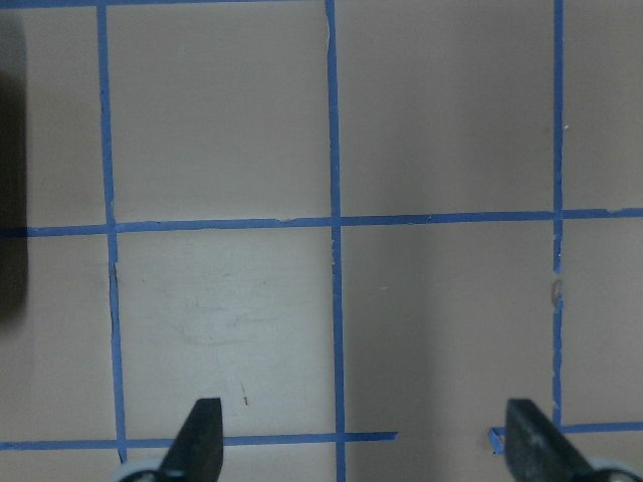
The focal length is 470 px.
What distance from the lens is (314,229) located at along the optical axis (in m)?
0.500

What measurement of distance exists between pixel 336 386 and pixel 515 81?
1.247 feet

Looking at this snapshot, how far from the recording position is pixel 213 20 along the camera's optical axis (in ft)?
1.599

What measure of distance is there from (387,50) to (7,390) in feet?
1.799

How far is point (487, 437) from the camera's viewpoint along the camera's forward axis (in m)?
0.515

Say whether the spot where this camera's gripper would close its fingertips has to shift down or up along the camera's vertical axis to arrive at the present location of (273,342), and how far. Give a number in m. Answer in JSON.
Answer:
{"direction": "down", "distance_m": 0.051}

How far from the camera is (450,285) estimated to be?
0.506m

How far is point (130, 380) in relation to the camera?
50.5 cm

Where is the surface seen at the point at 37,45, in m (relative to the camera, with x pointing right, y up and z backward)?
(-0.300, 0.207, -0.486)

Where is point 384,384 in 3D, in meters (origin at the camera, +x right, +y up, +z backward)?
(0.066, -0.155, -0.510)

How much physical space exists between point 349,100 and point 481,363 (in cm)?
31.9

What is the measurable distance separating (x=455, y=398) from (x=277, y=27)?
0.442 metres

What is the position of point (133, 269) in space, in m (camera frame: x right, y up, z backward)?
(-0.205, -0.029, -0.500)

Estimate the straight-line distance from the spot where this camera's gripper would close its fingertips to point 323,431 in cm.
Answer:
38.2

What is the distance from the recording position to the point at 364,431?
20.18 inches

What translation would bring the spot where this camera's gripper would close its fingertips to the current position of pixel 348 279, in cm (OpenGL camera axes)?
(1.3, 1.8, -34.3)

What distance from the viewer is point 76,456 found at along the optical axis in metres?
0.509

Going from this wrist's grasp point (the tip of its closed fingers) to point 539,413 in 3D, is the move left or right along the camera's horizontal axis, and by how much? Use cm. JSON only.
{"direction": "right", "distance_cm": 4.9}

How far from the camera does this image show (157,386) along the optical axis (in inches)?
19.93

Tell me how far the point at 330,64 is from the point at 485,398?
399mm

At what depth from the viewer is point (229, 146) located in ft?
1.622

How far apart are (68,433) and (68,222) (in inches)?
9.07
